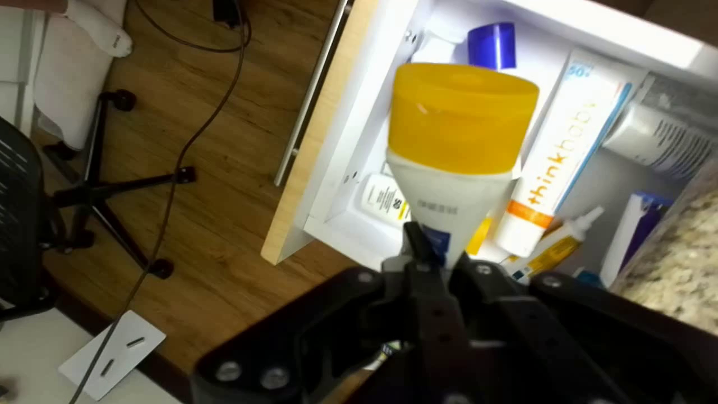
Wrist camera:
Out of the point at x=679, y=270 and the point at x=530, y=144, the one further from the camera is the point at x=530, y=144.
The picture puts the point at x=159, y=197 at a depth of 155 cm.
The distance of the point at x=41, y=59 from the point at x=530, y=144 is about 187 cm.
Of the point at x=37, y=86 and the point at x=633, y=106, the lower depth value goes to the point at x=633, y=106.
